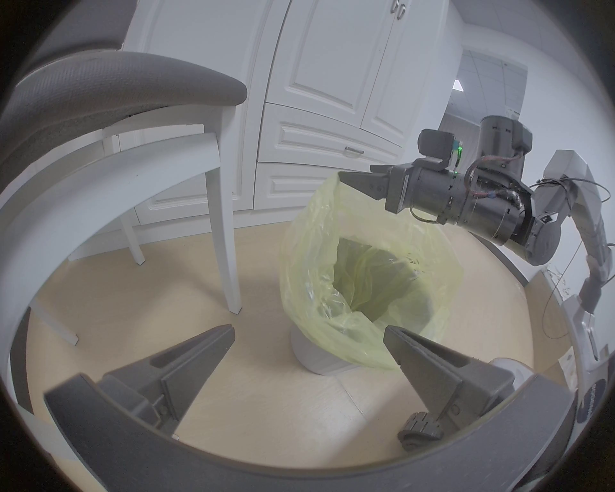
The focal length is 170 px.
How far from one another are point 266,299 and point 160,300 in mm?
292

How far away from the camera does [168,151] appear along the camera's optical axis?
0.091 metres

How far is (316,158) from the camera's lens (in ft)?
1.904

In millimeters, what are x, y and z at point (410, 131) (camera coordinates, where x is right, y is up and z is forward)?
(571, 633, 706)

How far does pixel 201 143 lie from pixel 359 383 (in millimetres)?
505

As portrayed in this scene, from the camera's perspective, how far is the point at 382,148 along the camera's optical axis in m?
0.695

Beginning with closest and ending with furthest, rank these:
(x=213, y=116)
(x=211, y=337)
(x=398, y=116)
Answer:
(x=211, y=337), (x=213, y=116), (x=398, y=116)

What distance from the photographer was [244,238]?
599 millimetres

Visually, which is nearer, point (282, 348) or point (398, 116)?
point (282, 348)

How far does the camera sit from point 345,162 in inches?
25.81

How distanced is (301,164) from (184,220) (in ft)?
1.523

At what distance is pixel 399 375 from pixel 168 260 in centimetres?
75.2

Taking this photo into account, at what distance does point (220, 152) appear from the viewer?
15.4 cm

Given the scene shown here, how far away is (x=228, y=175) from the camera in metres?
0.182

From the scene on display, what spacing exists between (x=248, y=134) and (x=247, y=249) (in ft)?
1.212

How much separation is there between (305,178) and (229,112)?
51.2 centimetres

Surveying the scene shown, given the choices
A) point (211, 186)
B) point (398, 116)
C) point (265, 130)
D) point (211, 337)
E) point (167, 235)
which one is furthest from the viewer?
point (398, 116)

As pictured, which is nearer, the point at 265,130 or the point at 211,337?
the point at 211,337

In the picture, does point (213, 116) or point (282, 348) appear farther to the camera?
point (282, 348)

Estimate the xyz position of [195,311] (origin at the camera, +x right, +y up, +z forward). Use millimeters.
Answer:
(-277, -161, 350)

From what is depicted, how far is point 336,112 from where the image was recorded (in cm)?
48.6

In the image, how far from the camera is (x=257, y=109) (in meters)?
0.374

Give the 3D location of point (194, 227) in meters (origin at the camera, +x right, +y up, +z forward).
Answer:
(-0.406, 0.069, 0.527)
